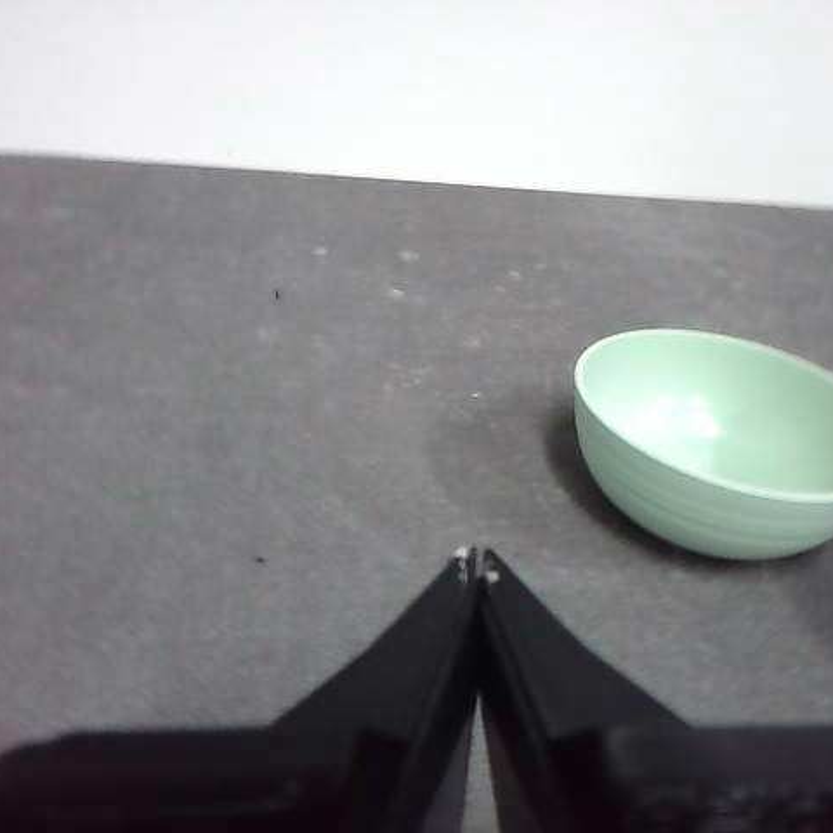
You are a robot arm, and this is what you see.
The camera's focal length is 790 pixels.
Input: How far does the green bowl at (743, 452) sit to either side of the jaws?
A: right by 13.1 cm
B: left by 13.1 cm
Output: A
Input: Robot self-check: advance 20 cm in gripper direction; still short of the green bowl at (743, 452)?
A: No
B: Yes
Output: B
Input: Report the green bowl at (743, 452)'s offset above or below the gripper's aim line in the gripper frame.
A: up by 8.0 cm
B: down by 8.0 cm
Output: B
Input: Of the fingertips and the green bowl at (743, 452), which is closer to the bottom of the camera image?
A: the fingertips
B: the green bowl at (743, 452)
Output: A
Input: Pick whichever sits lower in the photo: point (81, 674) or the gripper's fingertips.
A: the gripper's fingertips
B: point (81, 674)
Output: B
